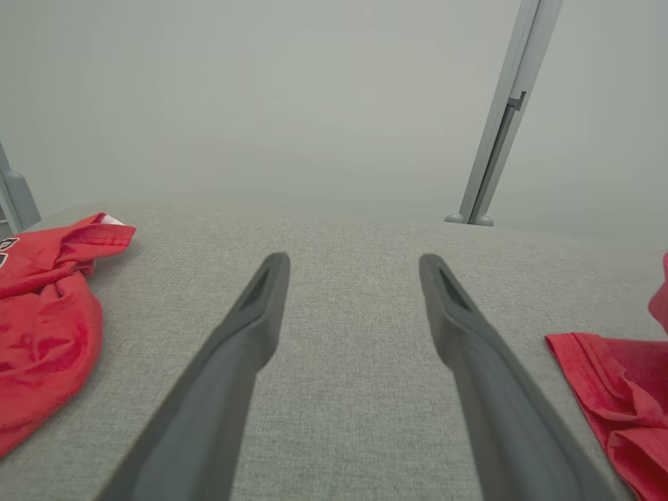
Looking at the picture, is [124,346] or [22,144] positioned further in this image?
[22,144]

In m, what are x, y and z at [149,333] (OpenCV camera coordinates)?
(-0.132, 0.060, 0.256)

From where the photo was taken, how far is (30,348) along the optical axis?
0.215m

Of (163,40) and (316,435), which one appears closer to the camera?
(316,435)

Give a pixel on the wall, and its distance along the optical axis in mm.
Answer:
[337, 105], 639 mm

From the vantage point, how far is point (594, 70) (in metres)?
0.557

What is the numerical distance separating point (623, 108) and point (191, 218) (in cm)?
77.5

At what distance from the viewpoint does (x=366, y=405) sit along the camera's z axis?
213mm

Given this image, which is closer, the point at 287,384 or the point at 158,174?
the point at 287,384

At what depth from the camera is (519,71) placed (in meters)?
0.576

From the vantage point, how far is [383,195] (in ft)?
2.406

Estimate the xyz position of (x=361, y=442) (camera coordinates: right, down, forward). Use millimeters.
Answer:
(16, 110, 196)

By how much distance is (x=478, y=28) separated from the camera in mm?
544

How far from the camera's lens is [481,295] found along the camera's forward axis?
0.992 feet

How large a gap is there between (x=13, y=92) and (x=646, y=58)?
1.200 metres

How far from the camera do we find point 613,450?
18.2 centimetres

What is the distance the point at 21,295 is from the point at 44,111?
661 millimetres

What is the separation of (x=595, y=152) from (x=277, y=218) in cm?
65.8
